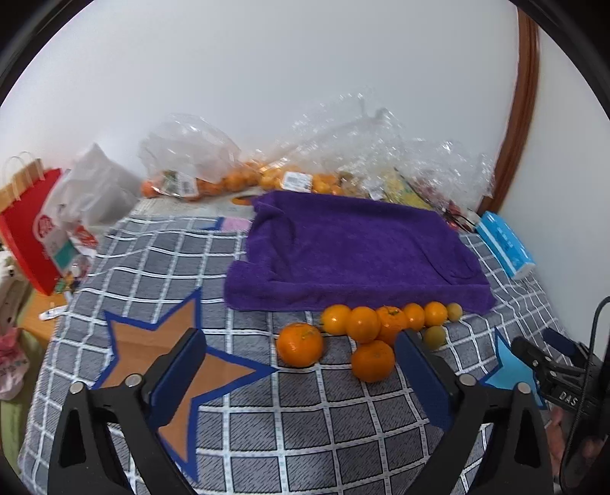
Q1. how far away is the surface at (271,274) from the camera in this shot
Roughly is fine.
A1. 232 mm.

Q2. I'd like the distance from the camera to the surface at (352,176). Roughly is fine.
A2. 447 mm.

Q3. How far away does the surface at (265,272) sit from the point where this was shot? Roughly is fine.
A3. 232 mm.

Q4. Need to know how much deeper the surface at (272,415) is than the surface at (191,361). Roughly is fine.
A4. 72 mm.

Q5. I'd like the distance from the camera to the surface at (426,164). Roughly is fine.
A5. 408 mm.

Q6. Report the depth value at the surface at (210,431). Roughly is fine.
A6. 142 mm.

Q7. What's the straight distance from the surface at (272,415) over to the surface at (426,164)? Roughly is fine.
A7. 503 mm.

